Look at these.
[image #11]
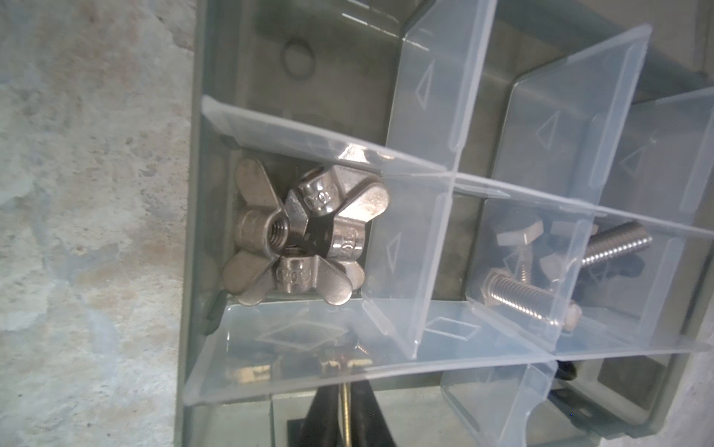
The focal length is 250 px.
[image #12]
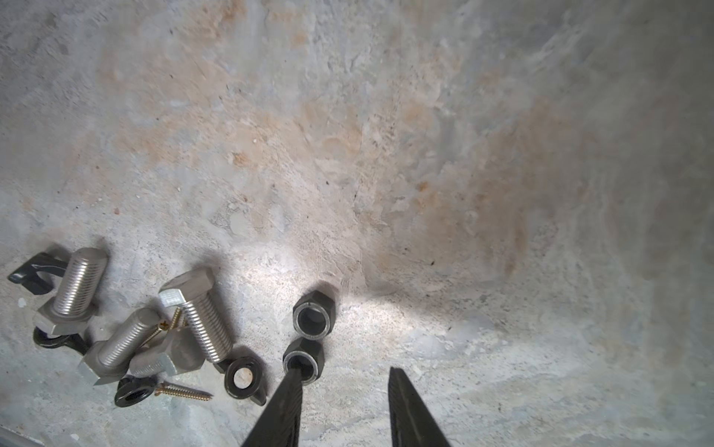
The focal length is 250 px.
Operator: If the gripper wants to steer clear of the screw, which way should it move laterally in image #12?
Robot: right
